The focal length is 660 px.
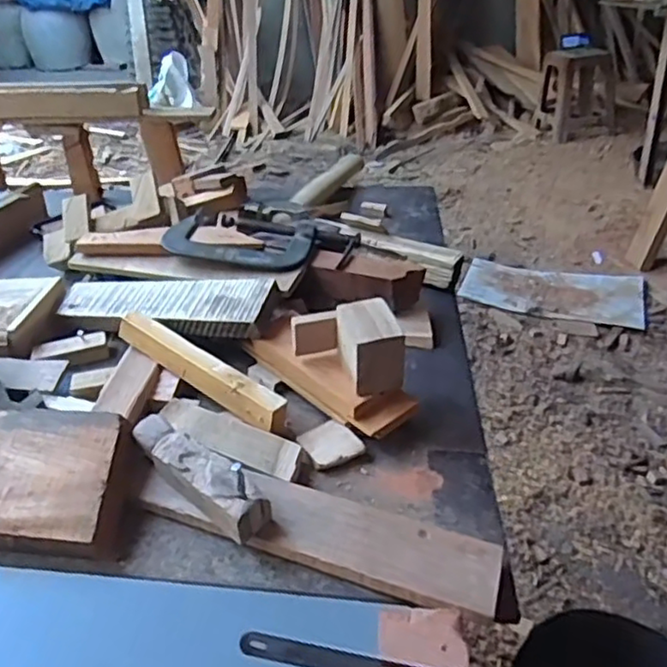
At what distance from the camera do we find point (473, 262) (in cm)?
235.0

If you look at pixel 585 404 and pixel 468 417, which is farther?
pixel 585 404

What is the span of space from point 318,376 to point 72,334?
0.817 ft

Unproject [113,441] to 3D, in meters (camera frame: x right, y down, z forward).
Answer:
(-0.151, 0.072, 0.448)

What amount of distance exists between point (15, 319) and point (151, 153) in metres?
0.347

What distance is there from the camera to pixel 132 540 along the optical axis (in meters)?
0.435

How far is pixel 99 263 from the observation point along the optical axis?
66.1 centimetres

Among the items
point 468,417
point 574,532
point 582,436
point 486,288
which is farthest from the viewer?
point 486,288

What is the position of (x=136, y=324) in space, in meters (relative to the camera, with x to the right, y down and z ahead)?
(-0.173, -0.009, 0.562)

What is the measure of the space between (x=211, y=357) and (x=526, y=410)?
130.2 cm

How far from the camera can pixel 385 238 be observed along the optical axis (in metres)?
0.699

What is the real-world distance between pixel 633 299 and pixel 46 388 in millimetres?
1973

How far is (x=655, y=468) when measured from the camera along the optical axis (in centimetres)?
151.3

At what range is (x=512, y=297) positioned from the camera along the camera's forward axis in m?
2.174

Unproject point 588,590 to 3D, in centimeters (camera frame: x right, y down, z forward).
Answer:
(44.0, 44.0, 128.0)

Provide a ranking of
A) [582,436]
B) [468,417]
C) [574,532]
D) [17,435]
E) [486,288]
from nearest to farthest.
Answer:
[17,435] → [468,417] → [574,532] → [582,436] → [486,288]

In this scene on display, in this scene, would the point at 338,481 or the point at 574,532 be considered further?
the point at 574,532

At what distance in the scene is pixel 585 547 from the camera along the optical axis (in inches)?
52.84

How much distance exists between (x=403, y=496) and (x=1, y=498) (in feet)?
0.866

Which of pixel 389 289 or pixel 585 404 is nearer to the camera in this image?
pixel 389 289

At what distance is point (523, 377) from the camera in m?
1.809

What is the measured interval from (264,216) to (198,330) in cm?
23.9

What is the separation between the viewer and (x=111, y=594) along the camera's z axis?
0.392 m
